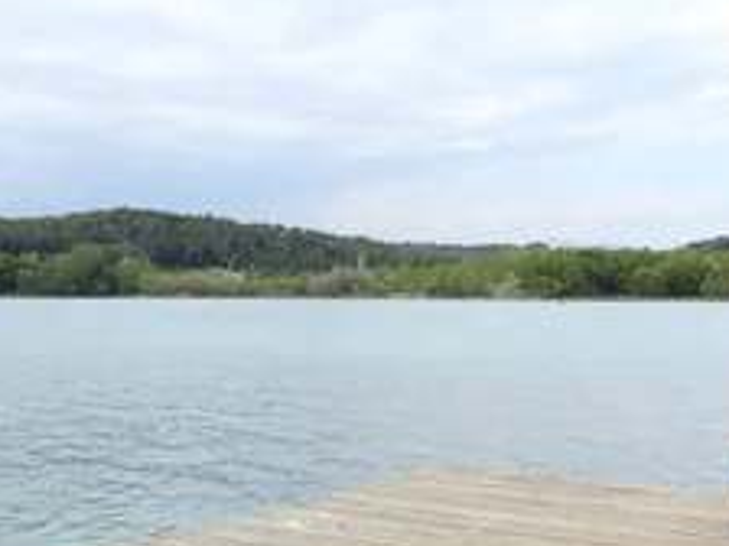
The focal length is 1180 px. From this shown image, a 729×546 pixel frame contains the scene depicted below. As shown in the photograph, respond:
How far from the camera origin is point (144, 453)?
17.8 metres

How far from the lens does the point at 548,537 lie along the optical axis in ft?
16.1

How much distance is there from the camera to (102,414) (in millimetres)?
23468

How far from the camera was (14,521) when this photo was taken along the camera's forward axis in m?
12.3

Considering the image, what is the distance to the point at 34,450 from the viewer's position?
59.6ft

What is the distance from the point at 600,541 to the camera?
15.7 feet

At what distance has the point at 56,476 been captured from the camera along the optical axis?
1563 cm
